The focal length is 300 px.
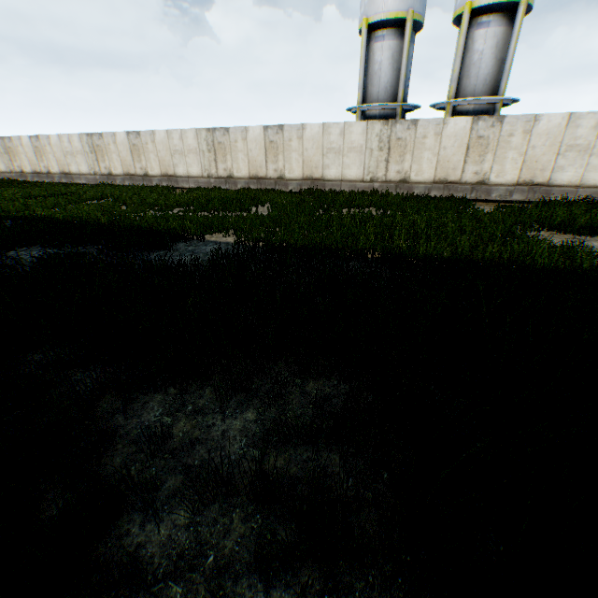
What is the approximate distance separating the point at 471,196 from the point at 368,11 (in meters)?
13.6

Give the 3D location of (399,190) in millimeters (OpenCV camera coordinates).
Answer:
(5496, -5956, 16359)

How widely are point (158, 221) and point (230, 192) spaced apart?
7717 mm

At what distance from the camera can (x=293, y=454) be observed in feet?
8.68

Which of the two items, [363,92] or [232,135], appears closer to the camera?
[232,135]

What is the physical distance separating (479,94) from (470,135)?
6637 millimetres

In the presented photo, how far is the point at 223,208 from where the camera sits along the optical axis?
12844 millimetres

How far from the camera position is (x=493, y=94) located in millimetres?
18203

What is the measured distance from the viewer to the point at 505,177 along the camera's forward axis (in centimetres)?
1445

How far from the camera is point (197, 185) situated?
68.7ft

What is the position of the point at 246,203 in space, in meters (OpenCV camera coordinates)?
(-2.42, -4.40, 13.73)

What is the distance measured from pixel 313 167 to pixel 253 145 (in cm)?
408

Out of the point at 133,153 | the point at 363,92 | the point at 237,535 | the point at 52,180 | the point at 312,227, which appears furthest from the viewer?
the point at 52,180

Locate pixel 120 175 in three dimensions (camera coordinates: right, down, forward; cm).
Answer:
(-1387, -959, 2317)

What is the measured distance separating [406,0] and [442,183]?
11719 millimetres

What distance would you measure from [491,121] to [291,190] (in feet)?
34.0

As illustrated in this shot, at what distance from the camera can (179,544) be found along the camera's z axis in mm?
2047

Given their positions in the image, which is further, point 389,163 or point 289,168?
point 289,168

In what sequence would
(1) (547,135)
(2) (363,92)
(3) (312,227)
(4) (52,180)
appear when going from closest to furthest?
(3) (312,227)
(1) (547,135)
(2) (363,92)
(4) (52,180)

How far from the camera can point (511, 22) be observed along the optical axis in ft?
55.0

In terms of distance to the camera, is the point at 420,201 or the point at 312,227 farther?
the point at 420,201

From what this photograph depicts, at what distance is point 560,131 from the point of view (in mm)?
13094

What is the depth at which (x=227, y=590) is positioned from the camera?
6.01 feet
